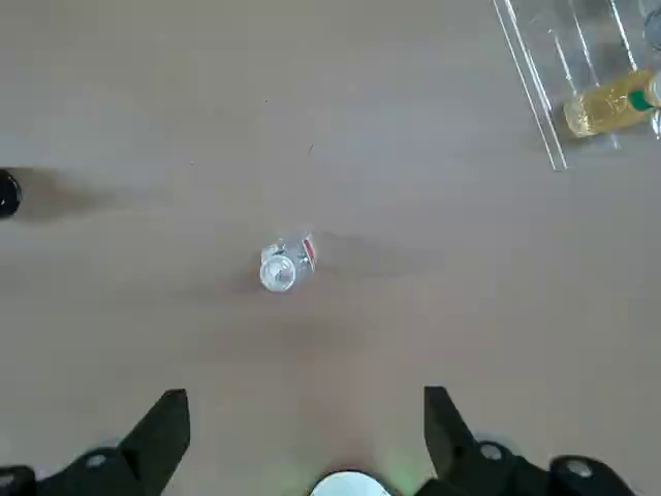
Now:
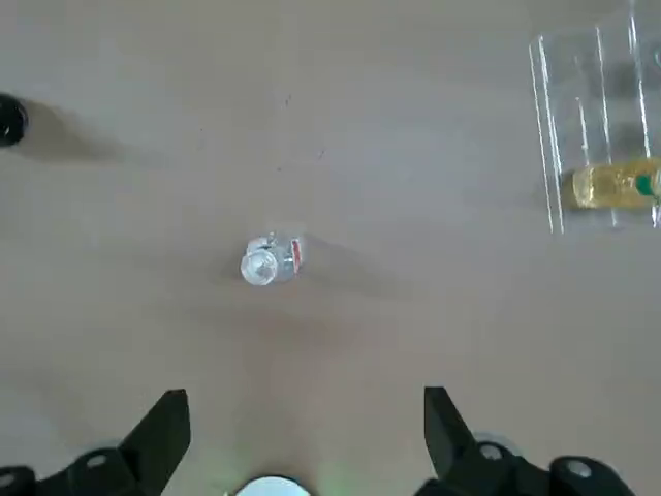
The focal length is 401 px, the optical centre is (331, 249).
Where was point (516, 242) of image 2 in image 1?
[522, 188]
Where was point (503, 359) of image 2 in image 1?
[536, 306]
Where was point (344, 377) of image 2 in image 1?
[384, 361]
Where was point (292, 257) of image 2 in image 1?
[307, 256]
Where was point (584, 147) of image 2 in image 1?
[568, 77]
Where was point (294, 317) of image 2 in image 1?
[322, 314]
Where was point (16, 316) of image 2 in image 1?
[56, 377]
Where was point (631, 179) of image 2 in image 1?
[624, 97]
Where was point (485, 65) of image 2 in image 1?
[450, 21]
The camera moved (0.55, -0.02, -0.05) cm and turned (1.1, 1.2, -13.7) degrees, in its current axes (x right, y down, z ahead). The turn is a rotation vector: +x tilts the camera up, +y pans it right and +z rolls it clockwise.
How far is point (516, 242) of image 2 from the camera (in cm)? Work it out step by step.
Same point in image 1: (522, 188)
Lens distortion: small
Corrected for the turn = (522, 188) rotated by (-1.1, -1.2, 13.7) degrees = (520, 242)
Shift in x = 520 - 516 = 4 px, too small to triangulate
Depth ≈ 62.3 cm
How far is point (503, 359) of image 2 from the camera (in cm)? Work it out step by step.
Same point in image 1: (536, 306)
Lens distortion: small
Corrected for the turn = (536, 306) rotated by (-1.1, -1.2, 13.7) degrees = (506, 359)
Shift in x = 506 - 503 = 3 px, too small to triangulate
Depth ≈ 64.3 cm
